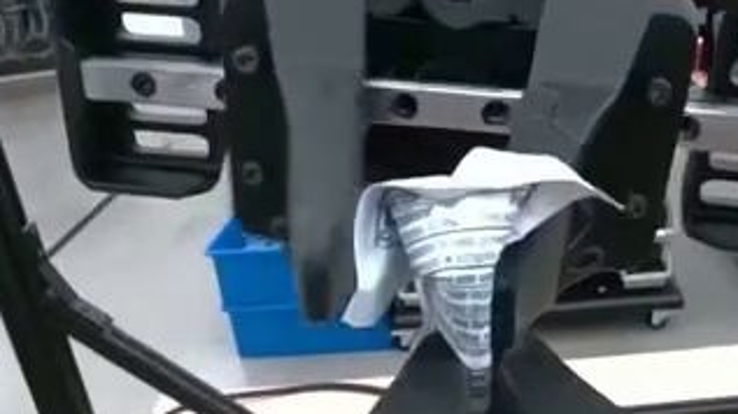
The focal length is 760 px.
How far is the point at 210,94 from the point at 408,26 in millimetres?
50

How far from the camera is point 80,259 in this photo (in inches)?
140.96

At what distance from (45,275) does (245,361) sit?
1.951 meters

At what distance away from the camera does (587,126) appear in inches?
5.71

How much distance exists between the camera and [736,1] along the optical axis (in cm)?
16.3

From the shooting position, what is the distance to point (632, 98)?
0.488ft

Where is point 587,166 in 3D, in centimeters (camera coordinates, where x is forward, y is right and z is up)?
(15.2, 4.5, 0.8)

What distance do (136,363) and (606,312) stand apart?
2.064 metres

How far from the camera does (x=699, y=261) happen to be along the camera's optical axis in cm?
282.1

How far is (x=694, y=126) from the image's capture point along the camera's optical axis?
0.168 meters

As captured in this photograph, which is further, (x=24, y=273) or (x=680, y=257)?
(x=680, y=257)

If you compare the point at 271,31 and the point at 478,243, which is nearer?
the point at 478,243

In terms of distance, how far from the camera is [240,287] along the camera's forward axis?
245.5cm

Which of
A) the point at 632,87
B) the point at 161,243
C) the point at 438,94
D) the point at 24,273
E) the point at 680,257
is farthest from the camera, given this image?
the point at 161,243

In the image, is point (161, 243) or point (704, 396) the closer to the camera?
point (704, 396)

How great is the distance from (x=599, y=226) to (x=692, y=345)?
2.403m

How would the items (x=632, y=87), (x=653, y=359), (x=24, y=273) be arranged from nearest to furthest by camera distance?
(x=632, y=87) → (x=24, y=273) → (x=653, y=359)

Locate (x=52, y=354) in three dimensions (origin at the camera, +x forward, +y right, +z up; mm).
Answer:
(644, -270, -127)

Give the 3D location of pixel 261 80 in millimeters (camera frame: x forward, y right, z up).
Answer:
(161, -22, 27)

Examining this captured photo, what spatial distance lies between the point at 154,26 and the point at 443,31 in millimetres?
72

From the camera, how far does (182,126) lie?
0.654ft

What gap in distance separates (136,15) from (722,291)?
9.058 feet

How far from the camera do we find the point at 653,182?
0.514 feet
